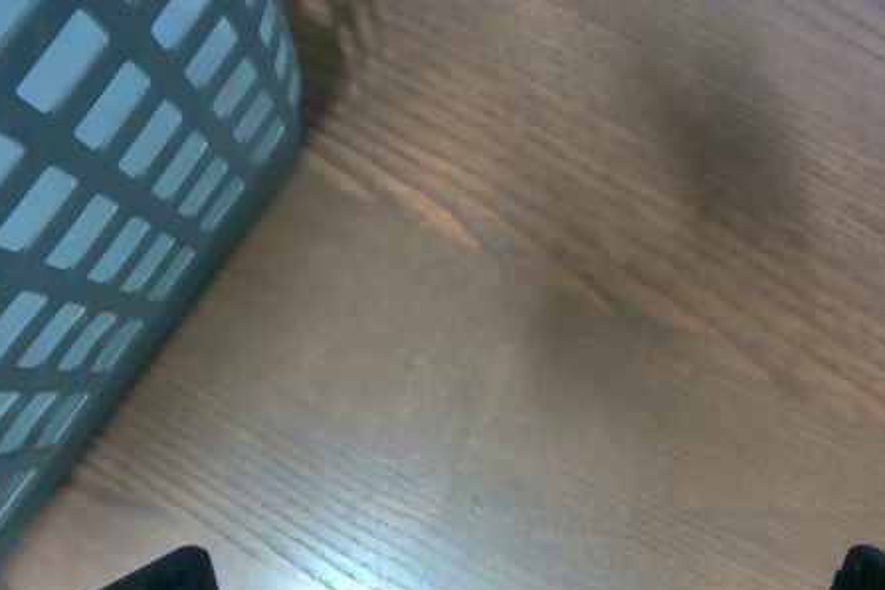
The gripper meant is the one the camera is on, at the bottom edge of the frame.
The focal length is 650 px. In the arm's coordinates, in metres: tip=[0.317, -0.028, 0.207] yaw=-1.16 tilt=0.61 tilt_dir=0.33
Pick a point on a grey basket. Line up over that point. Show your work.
Grey basket: at (90, 119)
Going straight down, the gripper lands at: (491, 497)
Error right in the picture ≈ -0.116 m
Error up in the picture ≈ 0.110 m
Picture right, in the arm's axes = (cos(yaw), sin(yaw)) = (cos(-1.16), sin(-1.16)) = (0.399, -0.917)
Picture up, in the arm's axes = (-sin(yaw), cos(yaw)) = (0.917, 0.399)
Move = error right * picture right + error up * picture up = -0.116 * (0.399, -0.917) + 0.110 * (0.917, 0.399) = (0.055, 0.150) m
New position = tip + move = (0.317, -0.028) + (0.055, 0.150) = (0.372, 0.122) m
Length of the move = sqrt(0.055^2 + 0.150^2) = 0.160 m
Lined up to begin with (within 0.02 m)? 0.160 >= 0.02, so no
